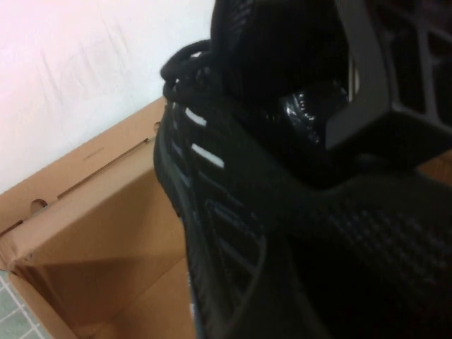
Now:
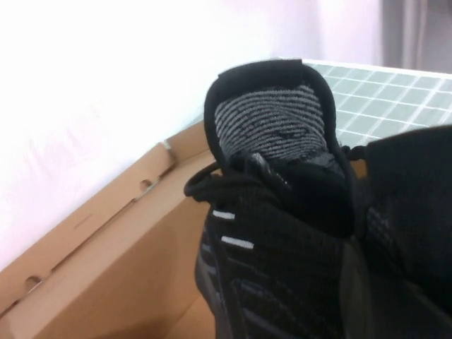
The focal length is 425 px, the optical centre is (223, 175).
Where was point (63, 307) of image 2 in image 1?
[69, 223]
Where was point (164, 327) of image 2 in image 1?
[164, 261]
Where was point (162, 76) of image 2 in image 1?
[189, 18]
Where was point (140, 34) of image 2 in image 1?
out of view
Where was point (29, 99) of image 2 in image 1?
[52, 20]
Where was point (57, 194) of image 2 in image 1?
[70, 124]
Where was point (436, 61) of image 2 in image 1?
out of view
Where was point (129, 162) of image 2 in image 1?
[145, 104]
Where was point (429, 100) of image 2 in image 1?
out of view
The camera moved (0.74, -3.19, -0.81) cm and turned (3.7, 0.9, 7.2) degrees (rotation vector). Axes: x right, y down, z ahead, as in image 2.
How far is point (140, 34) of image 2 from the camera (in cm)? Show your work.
Same point in image 1: out of view, so can't triangulate
Estimated depth ~ 63.2 cm
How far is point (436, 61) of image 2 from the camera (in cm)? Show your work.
Same point in image 1: out of view, so can't triangulate
Estimated depth ~ 118.3 cm
